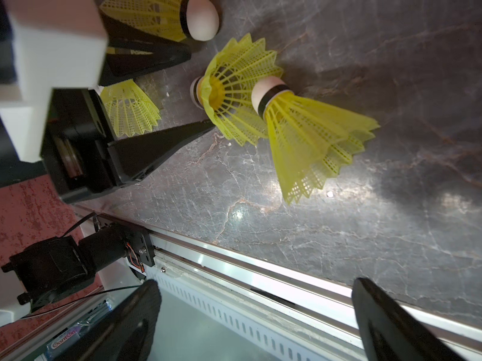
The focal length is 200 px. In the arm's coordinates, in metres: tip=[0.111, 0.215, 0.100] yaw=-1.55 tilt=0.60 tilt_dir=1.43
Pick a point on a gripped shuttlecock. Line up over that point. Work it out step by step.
Gripped shuttlecock: pixel (242, 64)
Spot straight below the gripper: (319, 207)
Error right in the picture: about -0.060 m
Error up in the picture: about 0.098 m
Picture right, in the arm's axes = (cos(yaw), sin(yaw)) = (cos(-1.55), sin(-1.55)) = (0.021, -1.000)
Picture up, in the arm's axes = (-sin(yaw), cos(yaw)) = (1.000, 0.021)
Move = error right * picture right + error up * picture up = -0.060 * (0.021, -1.000) + 0.098 * (1.000, 0.021) = (0.097, 0.062) m
Goal = tip + move = (0.111, 0.215) + (0.097, 0.062) = (0.208, 0.277) m
Distance to move = sqrt(0.097^2 + 0.062^2) = 0.115 m
Lined up already (within 0.02 m)? 0.115 >= 0.02, so no
